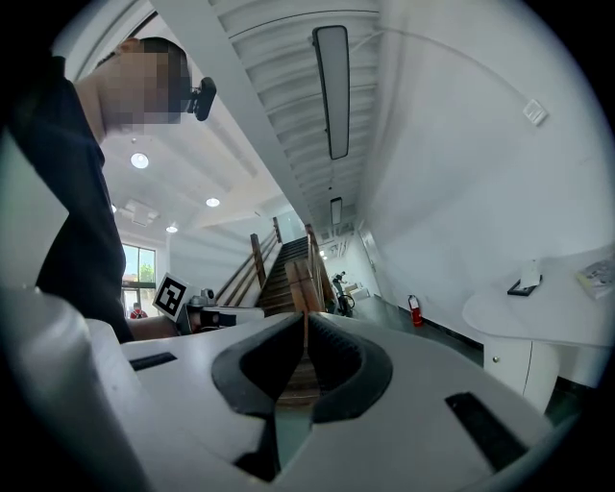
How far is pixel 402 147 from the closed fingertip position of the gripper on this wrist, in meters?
1.621

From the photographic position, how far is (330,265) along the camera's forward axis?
5616 millimetres

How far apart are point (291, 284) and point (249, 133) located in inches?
48.85

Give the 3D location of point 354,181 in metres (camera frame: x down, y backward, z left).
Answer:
(-1.118, -2.408, -0.813)

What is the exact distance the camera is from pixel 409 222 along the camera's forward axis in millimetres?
1441

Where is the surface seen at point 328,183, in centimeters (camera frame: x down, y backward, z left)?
(-100.7, -228.8, -32.7)

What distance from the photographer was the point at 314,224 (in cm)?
341.5

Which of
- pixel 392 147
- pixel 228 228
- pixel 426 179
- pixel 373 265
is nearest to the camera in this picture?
pixel 426 179

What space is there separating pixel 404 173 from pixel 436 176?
43.1 cm

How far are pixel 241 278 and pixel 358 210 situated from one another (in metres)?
2.827

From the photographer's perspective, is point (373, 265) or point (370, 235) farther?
point (373, 265)

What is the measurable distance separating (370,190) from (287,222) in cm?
398.2

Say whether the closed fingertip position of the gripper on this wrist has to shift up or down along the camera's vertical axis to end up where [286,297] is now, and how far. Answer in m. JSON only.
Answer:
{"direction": "down", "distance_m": 0.870}

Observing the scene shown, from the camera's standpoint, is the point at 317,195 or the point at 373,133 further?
the point at 317,195

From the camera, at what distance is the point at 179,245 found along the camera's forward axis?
1.488 m

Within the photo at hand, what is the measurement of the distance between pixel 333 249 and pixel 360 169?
10.992 ft

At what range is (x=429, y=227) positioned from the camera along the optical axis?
1.140 meters

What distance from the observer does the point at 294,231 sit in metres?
5.595

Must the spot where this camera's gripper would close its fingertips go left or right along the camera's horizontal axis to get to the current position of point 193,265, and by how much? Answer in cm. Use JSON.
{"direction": "left", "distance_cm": 150.0}

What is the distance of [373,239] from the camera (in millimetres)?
2872

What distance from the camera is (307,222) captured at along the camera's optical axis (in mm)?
3058

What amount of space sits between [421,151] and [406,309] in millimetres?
2374

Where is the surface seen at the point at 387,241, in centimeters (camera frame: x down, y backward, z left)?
(-3.7, -220.5, -129.6)

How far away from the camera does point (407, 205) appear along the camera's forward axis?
1.367 m

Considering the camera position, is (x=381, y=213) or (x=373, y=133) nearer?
(x=373, y=133)

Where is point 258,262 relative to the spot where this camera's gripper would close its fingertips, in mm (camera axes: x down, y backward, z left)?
(370, -3031, 1095)

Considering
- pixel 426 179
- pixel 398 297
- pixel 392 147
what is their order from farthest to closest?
pixel 398 297 > pixel 392 147 > pixel 426 179
